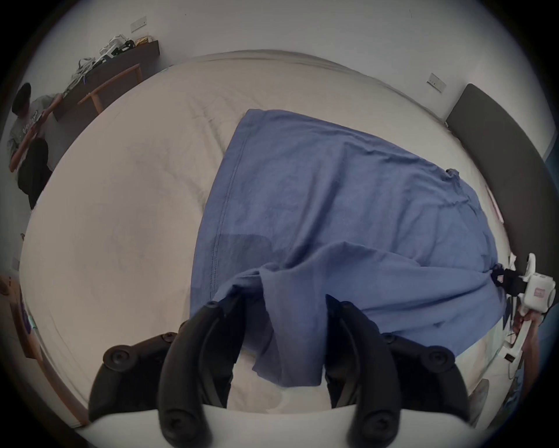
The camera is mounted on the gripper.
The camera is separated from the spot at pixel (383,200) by 192 millimetres.
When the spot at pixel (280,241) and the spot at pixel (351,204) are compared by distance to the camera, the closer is the spot at pixel (280,241).
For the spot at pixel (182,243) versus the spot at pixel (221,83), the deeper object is the spot at pixel (221,83).
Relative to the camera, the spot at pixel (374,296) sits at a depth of 141 millimetres.
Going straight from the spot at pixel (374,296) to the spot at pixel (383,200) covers 124 millimetres.
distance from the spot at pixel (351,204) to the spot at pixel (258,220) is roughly 109 millimetres
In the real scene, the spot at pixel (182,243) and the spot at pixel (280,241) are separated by 88 millimetres, point to point.
